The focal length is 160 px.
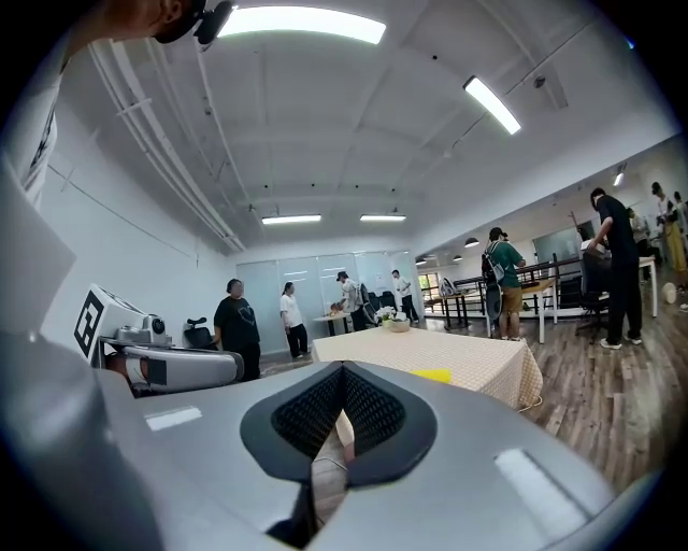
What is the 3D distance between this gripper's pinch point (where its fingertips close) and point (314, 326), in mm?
4122

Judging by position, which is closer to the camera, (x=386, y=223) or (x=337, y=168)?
(x=337, y=168)

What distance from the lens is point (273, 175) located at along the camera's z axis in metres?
2.83

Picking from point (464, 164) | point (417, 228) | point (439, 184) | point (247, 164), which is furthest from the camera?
point (417, 228)

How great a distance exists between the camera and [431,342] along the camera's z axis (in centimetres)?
85.3

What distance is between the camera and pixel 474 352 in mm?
576

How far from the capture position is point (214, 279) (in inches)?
114.93

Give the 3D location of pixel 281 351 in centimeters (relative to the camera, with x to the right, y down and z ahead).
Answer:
(-154.4, 180.3, 366.5)

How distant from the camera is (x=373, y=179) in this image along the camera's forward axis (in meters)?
3.47

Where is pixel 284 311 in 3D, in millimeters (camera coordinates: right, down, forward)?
(-1264, 710, 3305)

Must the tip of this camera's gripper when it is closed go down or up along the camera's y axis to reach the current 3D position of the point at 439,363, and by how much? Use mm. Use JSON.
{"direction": "down", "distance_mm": 309}

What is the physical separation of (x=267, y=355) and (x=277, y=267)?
2.19 metres

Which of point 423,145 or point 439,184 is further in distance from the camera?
point 439,184

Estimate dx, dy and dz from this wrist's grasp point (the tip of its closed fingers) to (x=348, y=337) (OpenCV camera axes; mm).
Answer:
(50, 447, 1218)

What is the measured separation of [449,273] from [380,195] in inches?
189.28

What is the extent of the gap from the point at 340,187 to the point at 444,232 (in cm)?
299.6

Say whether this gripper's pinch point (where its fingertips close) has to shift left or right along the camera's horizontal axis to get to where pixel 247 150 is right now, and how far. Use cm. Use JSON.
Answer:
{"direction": "left", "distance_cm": 160.1}

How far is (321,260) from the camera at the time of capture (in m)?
4.33

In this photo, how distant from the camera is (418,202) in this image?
4.27 metres

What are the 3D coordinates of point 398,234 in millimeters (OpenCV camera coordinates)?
(1814, -1469, 5152)

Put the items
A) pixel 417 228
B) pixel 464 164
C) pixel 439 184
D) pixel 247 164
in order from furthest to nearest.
pixel 417 228 > pixel 439 184 > pixel 464 164 > pixel 247 164

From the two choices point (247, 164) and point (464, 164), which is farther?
point (464, 164)

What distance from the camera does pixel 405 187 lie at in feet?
12.77

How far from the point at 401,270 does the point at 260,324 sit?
4.30 metres

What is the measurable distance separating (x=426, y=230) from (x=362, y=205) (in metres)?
2.07

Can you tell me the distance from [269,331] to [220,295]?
1425mm

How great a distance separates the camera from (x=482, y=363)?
0.47m
